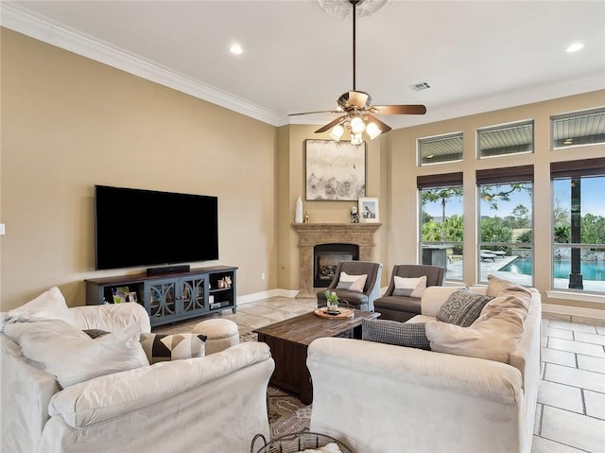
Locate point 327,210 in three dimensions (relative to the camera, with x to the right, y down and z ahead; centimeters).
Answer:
(50, -32, 663)

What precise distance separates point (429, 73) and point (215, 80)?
321 cm

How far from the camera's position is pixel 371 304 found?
4613 mm

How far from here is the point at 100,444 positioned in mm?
1210

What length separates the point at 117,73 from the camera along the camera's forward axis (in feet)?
14.2

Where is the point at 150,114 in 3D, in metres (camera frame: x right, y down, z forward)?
(-2.15, -1.58, 4.68)

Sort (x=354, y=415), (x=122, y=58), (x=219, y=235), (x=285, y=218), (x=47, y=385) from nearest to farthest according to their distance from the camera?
1. (x=47, y=385)
2. (x=354, y=415)
3. (x=122, y=58)
4. (x=219, y=235)
5. (x=285, y=218)

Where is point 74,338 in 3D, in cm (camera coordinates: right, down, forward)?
(-101, 49, 145)

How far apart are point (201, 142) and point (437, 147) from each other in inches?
173

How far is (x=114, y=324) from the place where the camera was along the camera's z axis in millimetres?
2607

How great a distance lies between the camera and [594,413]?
7.97ft

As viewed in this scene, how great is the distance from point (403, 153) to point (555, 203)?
2699 mm

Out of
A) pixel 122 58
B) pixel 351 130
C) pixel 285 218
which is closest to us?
pixel 351 130

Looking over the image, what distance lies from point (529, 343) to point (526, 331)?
168 millimetres

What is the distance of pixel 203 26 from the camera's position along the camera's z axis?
12.0 feet

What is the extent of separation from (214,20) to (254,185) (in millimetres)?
3095

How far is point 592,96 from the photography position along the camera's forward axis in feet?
16.1

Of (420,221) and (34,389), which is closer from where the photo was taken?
(34,389)

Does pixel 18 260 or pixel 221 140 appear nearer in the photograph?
pixel 18 260

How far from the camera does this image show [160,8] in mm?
3367

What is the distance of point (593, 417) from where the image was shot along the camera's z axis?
2381 mm

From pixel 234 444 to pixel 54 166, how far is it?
3725 millimetres
